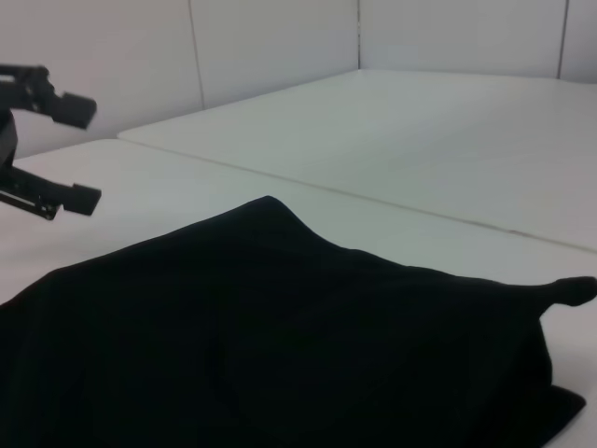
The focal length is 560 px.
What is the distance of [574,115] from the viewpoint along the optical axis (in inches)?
29.15

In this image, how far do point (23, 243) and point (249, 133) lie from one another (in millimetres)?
371

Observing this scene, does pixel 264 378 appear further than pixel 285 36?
No

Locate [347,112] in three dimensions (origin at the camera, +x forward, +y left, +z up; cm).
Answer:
(85.8, -6.5, 17.1)

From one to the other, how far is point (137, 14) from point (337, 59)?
17.82 inches

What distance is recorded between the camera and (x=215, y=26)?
3.023ft

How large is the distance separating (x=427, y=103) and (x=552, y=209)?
458 mm

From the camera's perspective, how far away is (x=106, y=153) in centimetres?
73.5

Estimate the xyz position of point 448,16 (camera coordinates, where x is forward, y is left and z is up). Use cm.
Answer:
(103.7, -26.1, 38.0)

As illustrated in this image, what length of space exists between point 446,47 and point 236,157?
577 mm

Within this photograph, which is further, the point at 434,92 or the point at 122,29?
the point at 434,92

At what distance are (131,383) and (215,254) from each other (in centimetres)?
12.8

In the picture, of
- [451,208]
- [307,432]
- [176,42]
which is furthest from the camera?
[176,42]

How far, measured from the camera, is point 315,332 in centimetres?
31.1

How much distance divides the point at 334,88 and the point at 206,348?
2.698 feet

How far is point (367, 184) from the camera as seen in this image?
0.554 m

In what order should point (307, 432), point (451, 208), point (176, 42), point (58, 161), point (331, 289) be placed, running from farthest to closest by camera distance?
1. point (176, 42)
2. point (58, 161)
3. point (451, 208)
4. point (331, 289)
5. point (307, 432)

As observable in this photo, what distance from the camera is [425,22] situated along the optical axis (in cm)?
107.2

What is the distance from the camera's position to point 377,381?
0.893ft

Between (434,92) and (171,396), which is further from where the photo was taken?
(434,92)

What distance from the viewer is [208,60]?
36.69 inches

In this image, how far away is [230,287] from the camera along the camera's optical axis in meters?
0.360

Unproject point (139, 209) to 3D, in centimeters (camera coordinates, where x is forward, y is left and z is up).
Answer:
(53.5, 15.6, 1.5)
